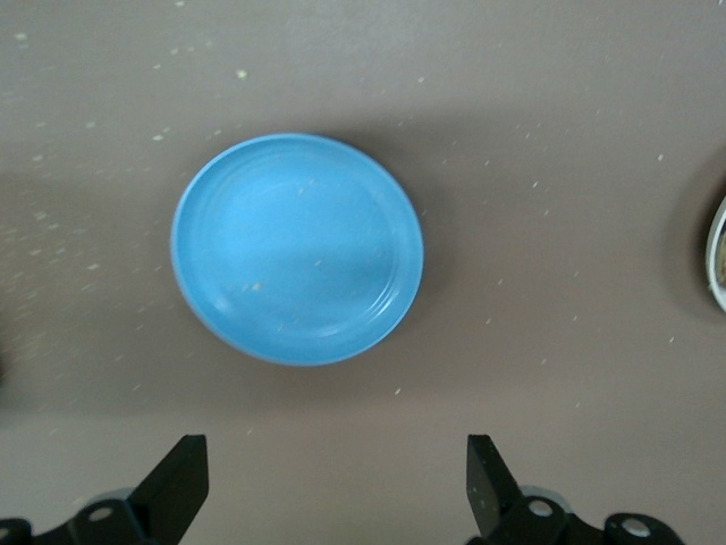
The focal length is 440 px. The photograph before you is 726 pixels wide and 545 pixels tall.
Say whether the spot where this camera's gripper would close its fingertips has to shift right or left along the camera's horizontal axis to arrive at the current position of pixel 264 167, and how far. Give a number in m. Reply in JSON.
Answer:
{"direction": "left", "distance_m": 0.067}

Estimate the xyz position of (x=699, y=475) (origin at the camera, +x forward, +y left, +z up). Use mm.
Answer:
(512, -390, -232)

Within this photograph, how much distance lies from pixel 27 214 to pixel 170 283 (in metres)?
0.121

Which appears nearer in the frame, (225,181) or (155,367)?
(225,181)

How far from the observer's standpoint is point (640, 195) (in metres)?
0.369

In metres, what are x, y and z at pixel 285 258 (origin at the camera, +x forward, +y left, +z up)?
(0.371, 0.069, 0.016)

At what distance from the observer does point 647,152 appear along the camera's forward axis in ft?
1.162

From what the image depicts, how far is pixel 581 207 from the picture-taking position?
371 mm

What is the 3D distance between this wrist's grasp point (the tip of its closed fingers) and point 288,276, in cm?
23.0

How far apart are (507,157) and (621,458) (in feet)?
1.244

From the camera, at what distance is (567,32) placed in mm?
316

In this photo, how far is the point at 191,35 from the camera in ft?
1.006

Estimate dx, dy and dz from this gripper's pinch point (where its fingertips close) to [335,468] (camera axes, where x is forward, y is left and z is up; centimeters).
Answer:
(32.0, 2.5, -14.9)

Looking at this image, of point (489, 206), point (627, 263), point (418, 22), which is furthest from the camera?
point (627, 263)

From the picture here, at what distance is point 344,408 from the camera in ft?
1.478

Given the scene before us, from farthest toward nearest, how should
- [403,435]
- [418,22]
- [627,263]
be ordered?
[403,435] → [627,263] → [418,22]

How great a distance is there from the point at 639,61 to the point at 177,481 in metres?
0.395

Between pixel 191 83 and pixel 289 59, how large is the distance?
0.075 metres

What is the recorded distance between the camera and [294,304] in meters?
0.389

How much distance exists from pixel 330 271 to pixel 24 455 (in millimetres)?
389

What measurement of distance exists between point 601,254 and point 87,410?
516 millimetres

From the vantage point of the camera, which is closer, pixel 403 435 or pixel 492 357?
pixel 492 357

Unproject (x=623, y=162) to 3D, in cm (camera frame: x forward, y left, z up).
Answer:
(35.7, -21.0, 9.4)

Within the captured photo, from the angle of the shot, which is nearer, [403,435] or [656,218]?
[656,218]

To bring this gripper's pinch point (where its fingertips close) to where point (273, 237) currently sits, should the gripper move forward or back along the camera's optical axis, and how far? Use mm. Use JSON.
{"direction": "forward", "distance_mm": 199}

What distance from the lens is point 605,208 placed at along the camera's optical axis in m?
0.373

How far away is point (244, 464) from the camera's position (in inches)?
18.77
